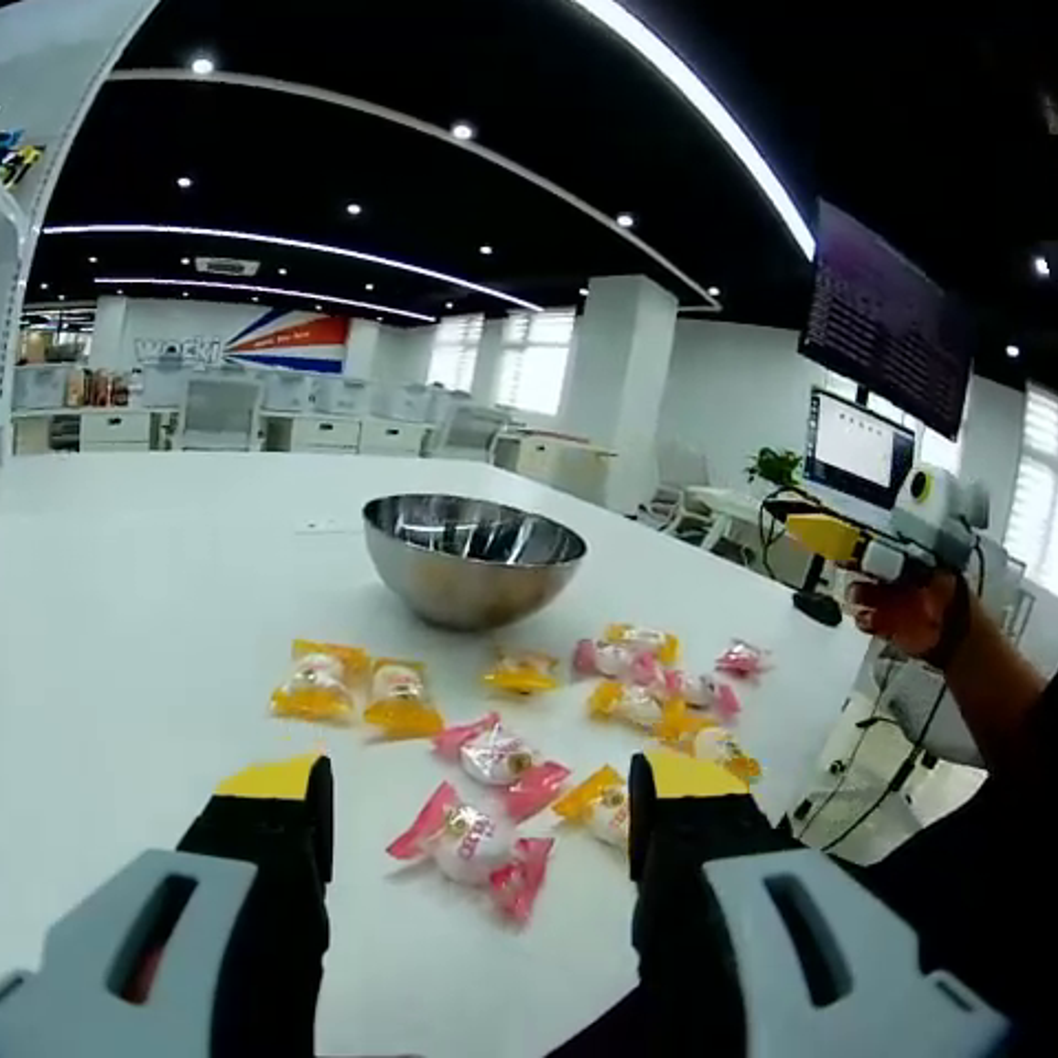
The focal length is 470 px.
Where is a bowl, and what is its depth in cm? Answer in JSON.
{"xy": [474, 563], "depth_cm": 31.9}
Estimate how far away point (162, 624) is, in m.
0.302
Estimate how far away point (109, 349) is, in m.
5.062
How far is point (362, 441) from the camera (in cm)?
255.9
